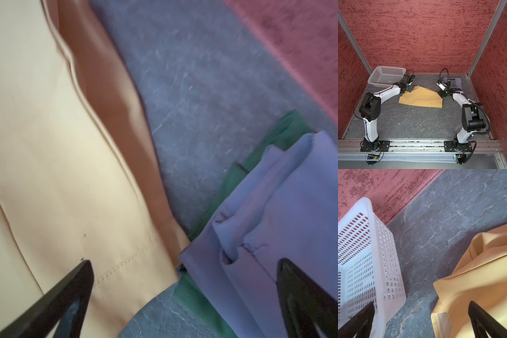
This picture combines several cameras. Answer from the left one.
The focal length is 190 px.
Prompt: Could you tell me how far to the left or right the green skirt at <236, 181> is from the fingers?
Options: left by 5.9 cm | right by 5.9 cm
Response: right by 5.9 cm

Prompt: fingertips to the lavender skirt at <325, 219> under 7 cm?
Options: Yes | No
Response: No

Prompt: gripper pushed 6 cm where it points... still short of the green skirt at <236, 181>?
Options: No | Yes
Response: Yes

